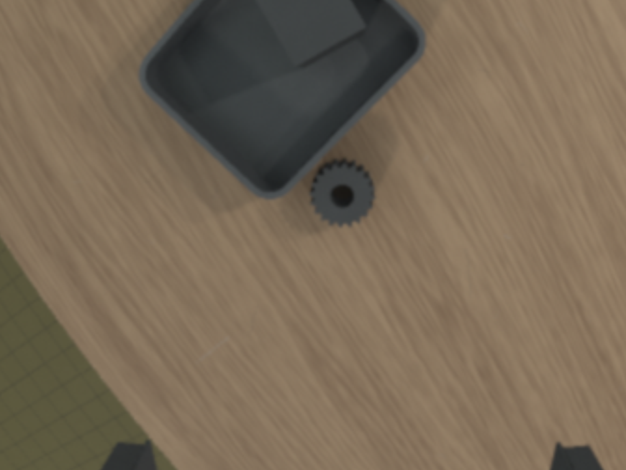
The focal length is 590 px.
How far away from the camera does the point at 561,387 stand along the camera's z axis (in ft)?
1.013

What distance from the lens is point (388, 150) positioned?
11.03 inches

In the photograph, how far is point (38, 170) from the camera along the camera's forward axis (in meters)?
0.294

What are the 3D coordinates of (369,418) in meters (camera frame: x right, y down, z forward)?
(0.031, 0.103, 0.321)

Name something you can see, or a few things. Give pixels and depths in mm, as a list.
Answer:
- tray (256,79): 272 mm
- gear (341,206): 274 mm

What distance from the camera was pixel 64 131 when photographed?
0.944ft

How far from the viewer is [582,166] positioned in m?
0.275

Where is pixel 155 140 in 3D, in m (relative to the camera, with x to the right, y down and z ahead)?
(-0.079, -0.047, 0.286)

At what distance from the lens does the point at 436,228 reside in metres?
0.289

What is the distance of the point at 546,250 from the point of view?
0.288 meters

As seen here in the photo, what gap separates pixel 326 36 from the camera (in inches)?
8.68
